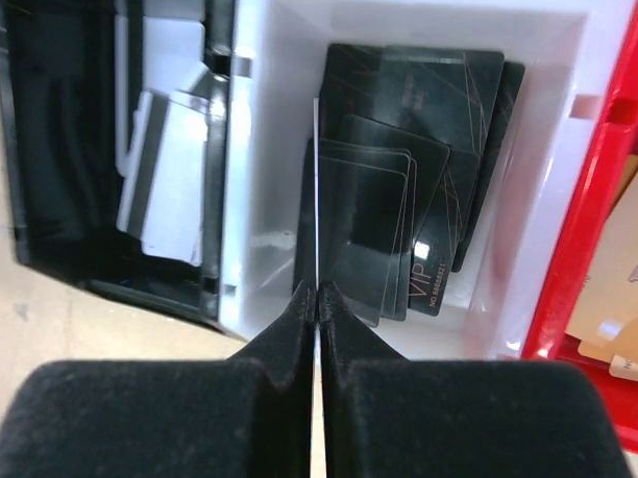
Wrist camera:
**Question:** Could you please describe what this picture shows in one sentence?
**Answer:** A black gripper is held above a light surface with a black bin, a white bin and a red bin side by side, each holding some flat cards.

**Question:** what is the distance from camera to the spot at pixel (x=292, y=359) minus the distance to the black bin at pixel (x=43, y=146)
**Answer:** Approx. -12.8 cm

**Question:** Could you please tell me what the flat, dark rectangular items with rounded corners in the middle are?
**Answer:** Black plastic cards

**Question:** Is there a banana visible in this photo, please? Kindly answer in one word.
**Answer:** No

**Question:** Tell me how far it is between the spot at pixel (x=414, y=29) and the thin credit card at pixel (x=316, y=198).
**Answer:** Approx. 8.7 cm

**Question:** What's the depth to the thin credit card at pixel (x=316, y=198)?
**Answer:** Approx. 20.8 cm

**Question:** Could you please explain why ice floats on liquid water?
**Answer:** Ice floats because it is less dense than liquid water.

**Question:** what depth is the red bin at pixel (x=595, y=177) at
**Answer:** Approx. 12.2 cm

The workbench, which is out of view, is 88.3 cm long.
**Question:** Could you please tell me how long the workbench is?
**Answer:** 88.3 cm

